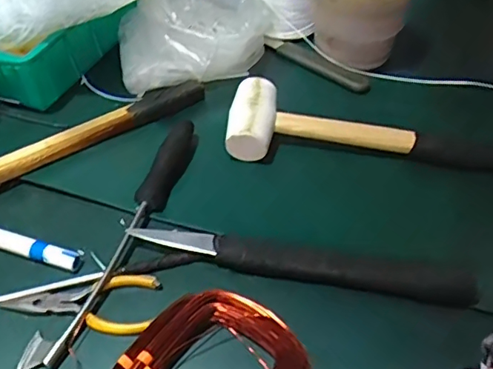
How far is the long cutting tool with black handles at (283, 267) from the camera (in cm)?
40.2
